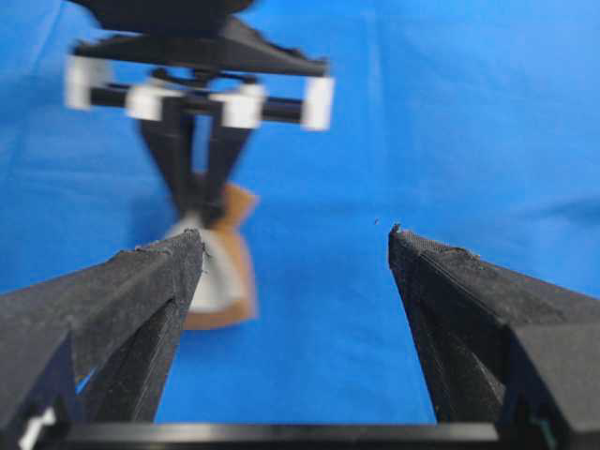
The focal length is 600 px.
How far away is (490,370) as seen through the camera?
0.10 metres

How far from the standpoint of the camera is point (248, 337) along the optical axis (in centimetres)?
35.9

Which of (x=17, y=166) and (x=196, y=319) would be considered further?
(x=17, y=166)

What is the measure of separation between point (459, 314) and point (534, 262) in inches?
12.24

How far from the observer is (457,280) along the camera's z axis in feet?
0.37

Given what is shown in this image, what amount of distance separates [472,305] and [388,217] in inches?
12.03

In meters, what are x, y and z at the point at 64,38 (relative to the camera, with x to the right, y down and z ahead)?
(-0.183, -0.148, 0.484)

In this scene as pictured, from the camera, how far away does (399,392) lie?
0.34 meters

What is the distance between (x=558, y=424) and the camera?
85mm

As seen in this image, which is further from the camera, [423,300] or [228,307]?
[228,307]

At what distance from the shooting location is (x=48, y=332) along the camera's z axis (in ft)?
0.30

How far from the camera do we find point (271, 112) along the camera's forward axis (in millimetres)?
293

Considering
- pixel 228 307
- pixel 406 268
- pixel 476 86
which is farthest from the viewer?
pixel 476 86

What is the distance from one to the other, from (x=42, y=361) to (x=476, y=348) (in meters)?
0.07

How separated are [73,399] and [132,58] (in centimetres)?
21.8

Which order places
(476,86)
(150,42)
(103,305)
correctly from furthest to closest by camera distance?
(476,86) → (150,42) → (103,305)

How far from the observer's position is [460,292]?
0.11 meters

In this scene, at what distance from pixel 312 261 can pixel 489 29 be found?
10.99 inches

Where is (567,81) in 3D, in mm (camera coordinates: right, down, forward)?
(227, -114, 485)

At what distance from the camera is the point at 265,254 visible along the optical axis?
0.39 m

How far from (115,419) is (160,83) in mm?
198

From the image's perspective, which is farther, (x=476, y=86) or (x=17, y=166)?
(x=476, y=86)

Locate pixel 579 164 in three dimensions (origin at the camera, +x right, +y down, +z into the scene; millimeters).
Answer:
(214, -42, 438)
